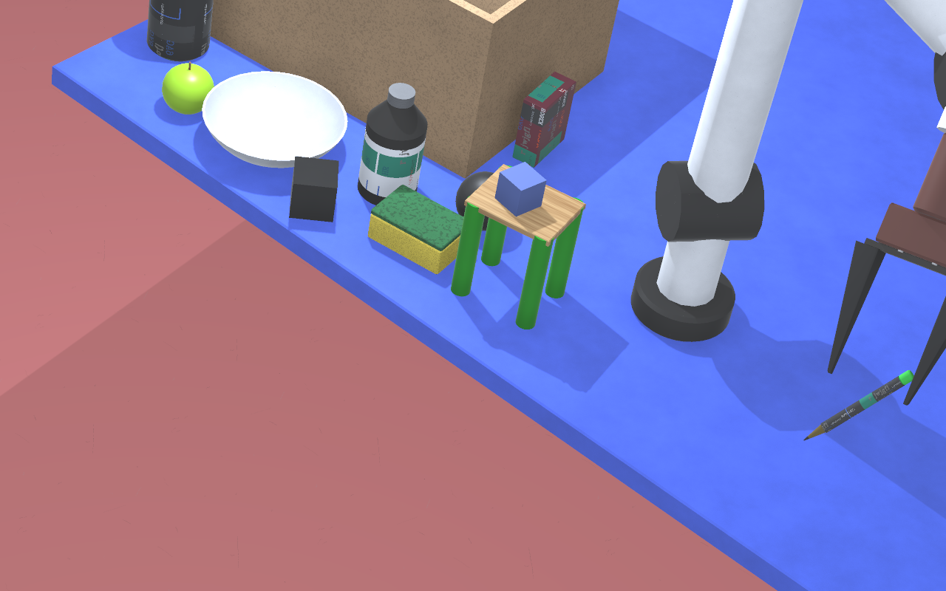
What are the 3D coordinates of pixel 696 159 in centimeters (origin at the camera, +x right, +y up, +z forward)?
(23.2, 14.2, 242.7)

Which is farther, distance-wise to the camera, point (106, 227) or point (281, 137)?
point (106, 227)

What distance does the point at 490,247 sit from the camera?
258.0 centimetres

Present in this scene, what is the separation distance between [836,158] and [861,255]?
2.472 feet

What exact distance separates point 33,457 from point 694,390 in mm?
1304

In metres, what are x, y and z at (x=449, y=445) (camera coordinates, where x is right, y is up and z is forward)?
(-0.036, -0.231, 3.584)

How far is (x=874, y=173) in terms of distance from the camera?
2.83 m

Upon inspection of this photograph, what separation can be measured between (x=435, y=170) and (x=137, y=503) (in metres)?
0.94

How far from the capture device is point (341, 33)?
8.884 ft

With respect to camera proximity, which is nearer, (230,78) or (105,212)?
(230,78)

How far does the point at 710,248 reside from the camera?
2.49m

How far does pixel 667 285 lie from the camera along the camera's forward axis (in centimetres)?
253.8

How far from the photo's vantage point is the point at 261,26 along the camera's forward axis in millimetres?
2781

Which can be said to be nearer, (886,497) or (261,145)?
(886,497)

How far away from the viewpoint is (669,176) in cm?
246.8

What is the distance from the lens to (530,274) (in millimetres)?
2477

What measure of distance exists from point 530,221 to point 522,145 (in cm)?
28.5

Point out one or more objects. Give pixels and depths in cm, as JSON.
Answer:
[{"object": "block", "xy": [314, 189], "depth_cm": 258.3}, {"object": "bowl", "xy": [273, 117], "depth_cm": 273.3}]
